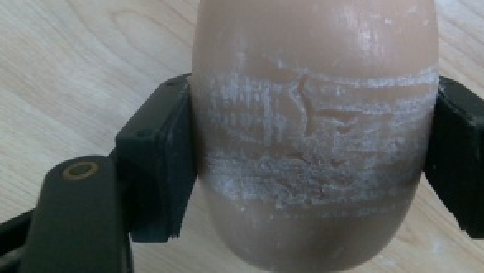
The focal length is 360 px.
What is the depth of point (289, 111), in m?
0.070
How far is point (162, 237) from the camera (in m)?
0.072
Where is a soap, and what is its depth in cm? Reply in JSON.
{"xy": [316, 95], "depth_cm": 6.9}
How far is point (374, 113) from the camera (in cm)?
7.2
